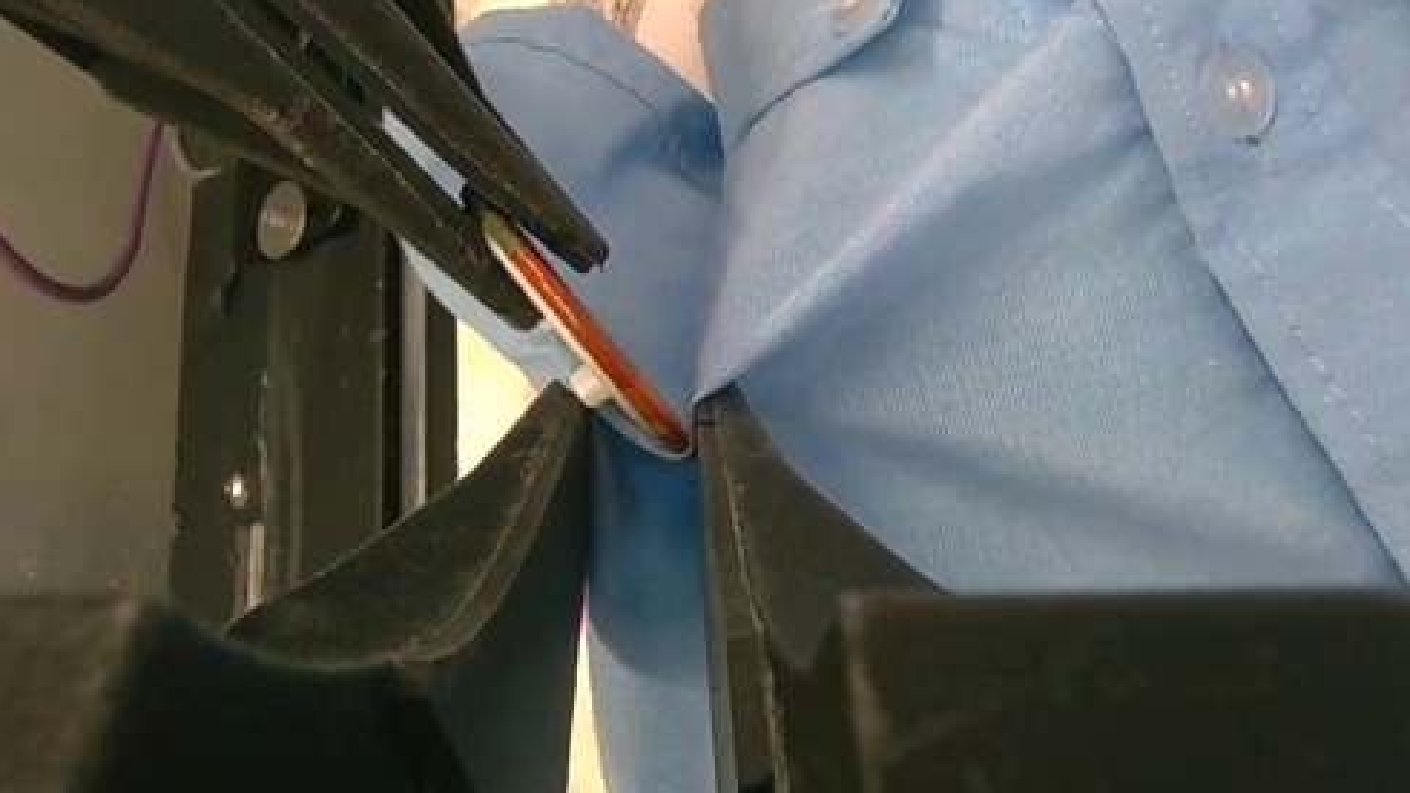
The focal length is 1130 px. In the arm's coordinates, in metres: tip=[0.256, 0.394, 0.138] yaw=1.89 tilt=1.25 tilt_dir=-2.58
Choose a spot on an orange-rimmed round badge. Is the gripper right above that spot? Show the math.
Orange-rimmed round badge: at (607, 377)
Going straight down, the gripper lands at: (1000, 478)
Gap right in the picture: about 0.008 m, after correcting for the viewing angle (in raw pixels, the point is left of the landing spot)
Gap up in the picture: about 0.001 m
Picture right, in the arm's axes = (cos(yaw), sin(yaw)) = (cos(1.89), sin(1.89)) = (-0.314, 0.949)
Picture up, in the arm's axes = (-sin(yaw), cos(yaw)) = (-0.949, -0.314)
Move = gap right * picture right + gap up * picture up = 0.008 * (-0.314, 0.949) + 0.001 * (-0.949, -0.314) = (-0.003, 0.007) m
Goal = tip + move = (0.256, 0.394) + (-0.003, 0.007) = (0.253, 0.401) m
Length of the move = sqrt((-0.003)^2 + 0.007^2) = 0.008 m
Lined up (within 0.02 m)? 0.008 < 0.02, so yes
